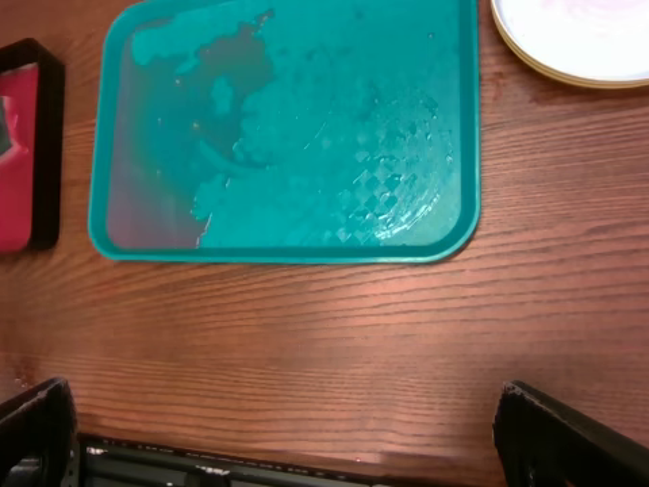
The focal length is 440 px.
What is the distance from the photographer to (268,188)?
1.412ft

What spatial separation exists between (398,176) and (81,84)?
419 mm

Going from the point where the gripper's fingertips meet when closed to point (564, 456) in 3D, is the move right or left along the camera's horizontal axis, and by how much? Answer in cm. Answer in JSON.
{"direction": "right", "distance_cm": 4.9}

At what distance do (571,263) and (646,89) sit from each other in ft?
0.462

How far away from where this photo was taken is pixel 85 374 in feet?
1.548

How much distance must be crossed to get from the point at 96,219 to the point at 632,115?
0.511 m

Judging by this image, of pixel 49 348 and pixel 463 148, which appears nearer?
pixel 463 148

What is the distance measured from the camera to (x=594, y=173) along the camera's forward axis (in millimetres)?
353

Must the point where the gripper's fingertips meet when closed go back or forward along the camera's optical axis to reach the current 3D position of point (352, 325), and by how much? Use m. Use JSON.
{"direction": "forward", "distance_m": 0.298}

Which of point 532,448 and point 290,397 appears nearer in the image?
point 532,448

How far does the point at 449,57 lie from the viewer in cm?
39.4

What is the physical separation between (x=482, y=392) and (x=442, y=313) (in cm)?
6.7

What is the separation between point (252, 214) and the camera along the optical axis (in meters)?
0.432

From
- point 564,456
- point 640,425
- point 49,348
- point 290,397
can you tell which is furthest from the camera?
point 49,348

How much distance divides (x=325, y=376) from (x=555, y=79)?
1.028ft

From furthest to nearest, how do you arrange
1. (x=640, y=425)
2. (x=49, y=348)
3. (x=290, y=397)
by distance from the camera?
(x=49, y=348) → (x=290, y=397) → (x=640, y=425)

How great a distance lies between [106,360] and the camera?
18.31 inches

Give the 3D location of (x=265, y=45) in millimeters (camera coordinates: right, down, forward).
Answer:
(-62, -206, 449)

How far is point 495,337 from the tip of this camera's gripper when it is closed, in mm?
303

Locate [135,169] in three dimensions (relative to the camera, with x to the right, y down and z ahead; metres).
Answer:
(-0.215, -0.084, 0.480)

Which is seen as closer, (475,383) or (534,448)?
(534,448)

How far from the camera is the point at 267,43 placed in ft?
1.475

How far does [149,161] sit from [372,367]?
324 mm

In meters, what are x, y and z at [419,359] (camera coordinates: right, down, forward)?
(0.078, 0.096, 0.373)

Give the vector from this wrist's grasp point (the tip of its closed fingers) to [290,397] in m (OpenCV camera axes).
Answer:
(-0.023, 0.106, 0.307)

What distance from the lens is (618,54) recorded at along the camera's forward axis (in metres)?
0.352

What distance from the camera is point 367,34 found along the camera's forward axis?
418 millimetres
